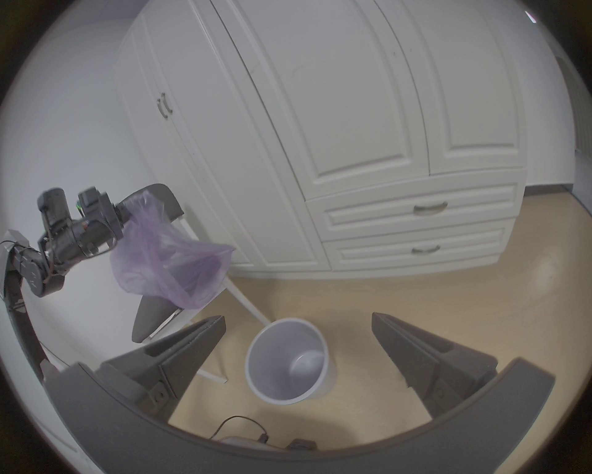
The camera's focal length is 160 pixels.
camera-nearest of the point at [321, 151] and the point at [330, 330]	the point at [321, 151]
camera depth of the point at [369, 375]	0.388 m
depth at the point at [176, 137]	0.513 m
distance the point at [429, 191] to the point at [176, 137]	0.960 m
